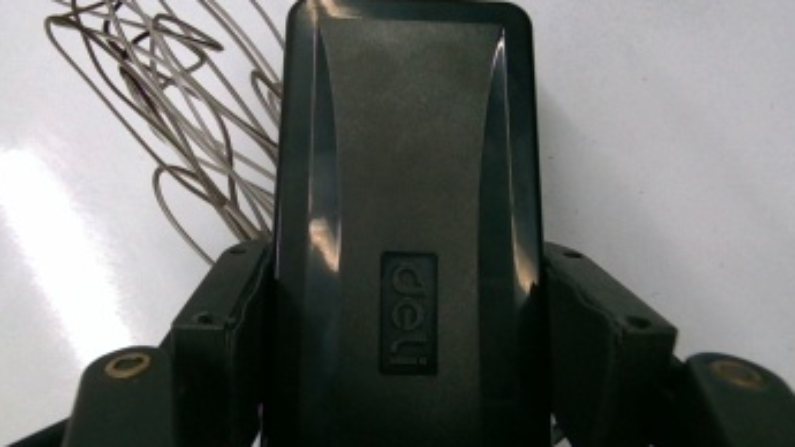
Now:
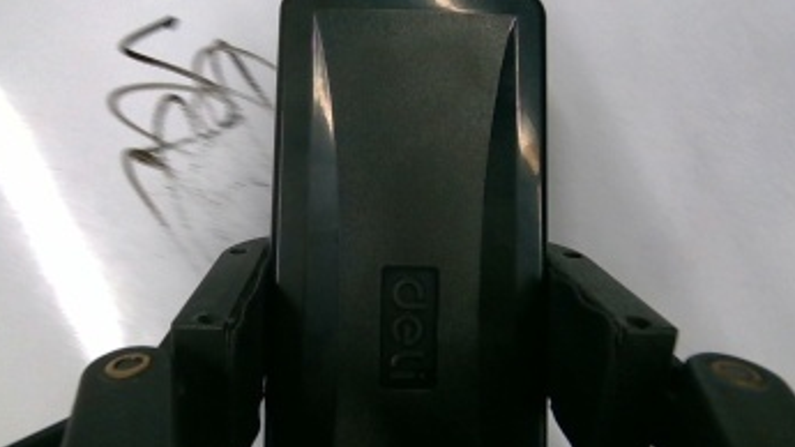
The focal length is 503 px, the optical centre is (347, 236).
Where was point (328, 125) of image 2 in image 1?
moved
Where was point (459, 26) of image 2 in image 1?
moved
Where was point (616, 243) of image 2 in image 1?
hidden
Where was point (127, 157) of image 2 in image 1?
[50, 26]
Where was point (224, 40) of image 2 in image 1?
out of view
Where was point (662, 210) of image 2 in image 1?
[551, 22]
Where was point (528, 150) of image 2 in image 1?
moved
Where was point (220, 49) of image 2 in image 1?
out of view
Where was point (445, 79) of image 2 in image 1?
moved
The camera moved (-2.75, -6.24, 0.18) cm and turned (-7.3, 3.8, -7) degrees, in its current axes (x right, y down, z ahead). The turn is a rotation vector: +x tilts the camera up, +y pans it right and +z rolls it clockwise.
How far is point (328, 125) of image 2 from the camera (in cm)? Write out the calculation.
Match in image 1: it moved, so can't triangulate
Estimated depth ≈ 8.0 cm
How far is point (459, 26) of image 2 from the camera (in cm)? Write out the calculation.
Match in image 1: it moved, so can't triangulate
Estimated depth ≈ 8.0 cm
